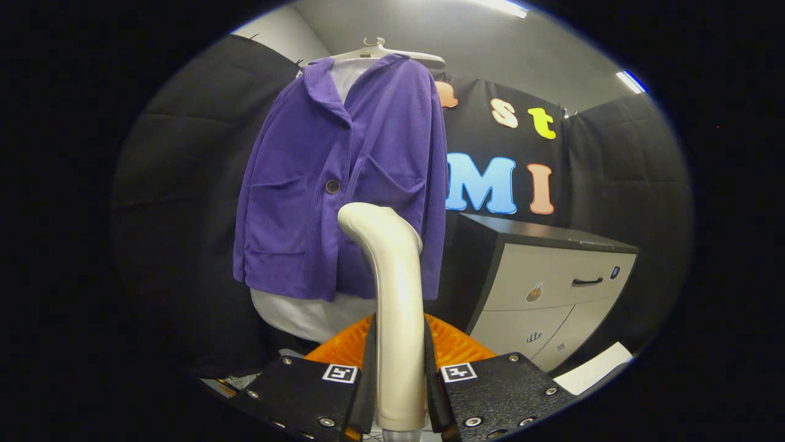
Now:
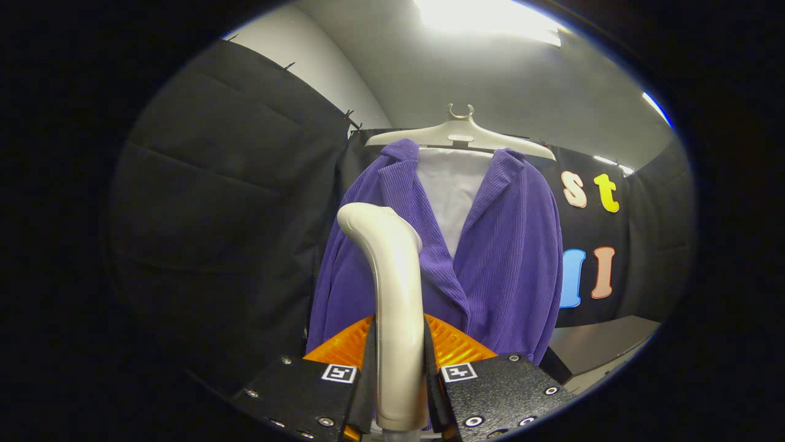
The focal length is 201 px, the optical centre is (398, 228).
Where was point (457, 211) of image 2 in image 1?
[351, 85]
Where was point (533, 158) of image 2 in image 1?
[425, 61]
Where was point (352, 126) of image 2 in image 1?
[299, 71]
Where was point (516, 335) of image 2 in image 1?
[399, 155]
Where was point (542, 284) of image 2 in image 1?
[417, 120]
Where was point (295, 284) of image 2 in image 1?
hidden
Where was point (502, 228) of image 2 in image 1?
[380, 87]
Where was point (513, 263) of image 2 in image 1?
[384, 102]
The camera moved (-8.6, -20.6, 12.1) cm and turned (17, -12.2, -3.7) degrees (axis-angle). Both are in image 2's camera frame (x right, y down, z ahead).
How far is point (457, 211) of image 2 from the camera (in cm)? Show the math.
Same point in image 1: (351, 85)
Lens distortion: too large to triangulate
Depth ≈ 27.6 cm
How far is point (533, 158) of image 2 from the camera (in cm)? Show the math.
Same point in image 1: (425, 61)
Lens distortion: too large to triangulate
Depth ≈ 30.0 cm
